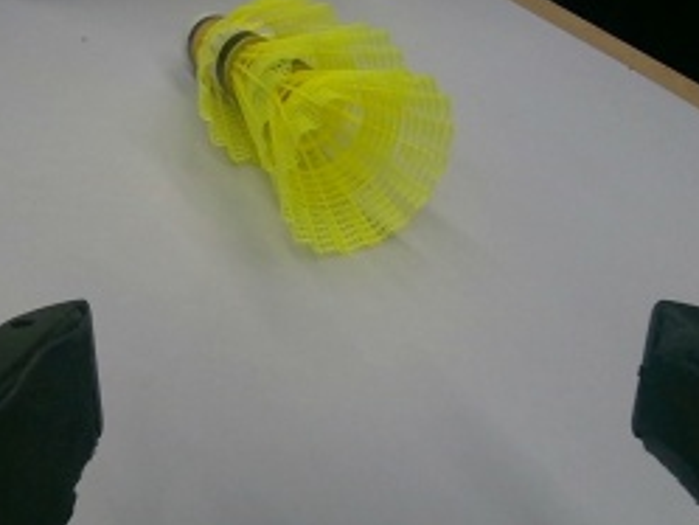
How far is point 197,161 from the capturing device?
0.757 ft

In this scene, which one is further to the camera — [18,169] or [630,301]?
[630,301]

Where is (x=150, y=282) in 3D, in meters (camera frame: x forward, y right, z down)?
(0.183, -0.061, 0.006)

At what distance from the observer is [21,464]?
6.8 cm

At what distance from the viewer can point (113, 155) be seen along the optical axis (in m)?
0.222

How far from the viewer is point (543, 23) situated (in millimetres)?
417

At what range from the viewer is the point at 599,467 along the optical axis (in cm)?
17.4

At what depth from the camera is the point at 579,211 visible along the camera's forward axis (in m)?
0.265

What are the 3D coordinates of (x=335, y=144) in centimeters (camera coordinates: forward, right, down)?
(22.5, -0.5, -4.3)

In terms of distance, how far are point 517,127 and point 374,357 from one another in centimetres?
17.3

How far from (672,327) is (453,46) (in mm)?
303

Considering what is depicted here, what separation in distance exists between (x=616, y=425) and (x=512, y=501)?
4.8cm

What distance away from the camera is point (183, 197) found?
21.4 cm

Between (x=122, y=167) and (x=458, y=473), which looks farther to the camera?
(x=122, y=167)

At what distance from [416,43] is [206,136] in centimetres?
16.1

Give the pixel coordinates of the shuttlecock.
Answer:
(327, 119)

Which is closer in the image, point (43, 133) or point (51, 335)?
point (51, 335)

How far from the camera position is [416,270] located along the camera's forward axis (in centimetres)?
21.6
